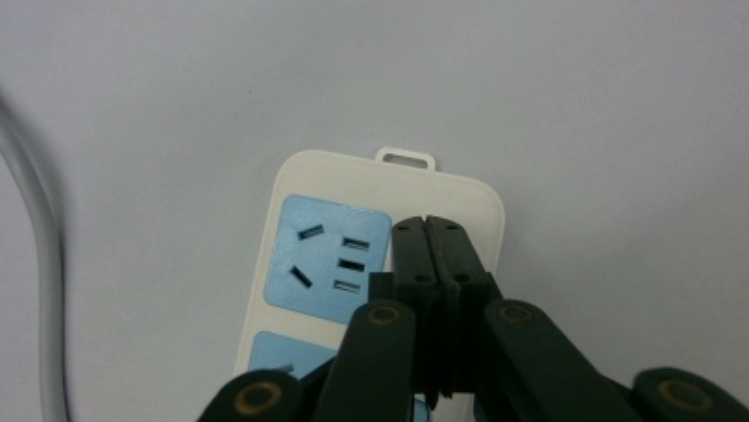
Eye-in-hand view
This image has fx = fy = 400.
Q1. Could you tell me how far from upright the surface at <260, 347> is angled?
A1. 90°

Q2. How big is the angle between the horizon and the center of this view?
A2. 78°

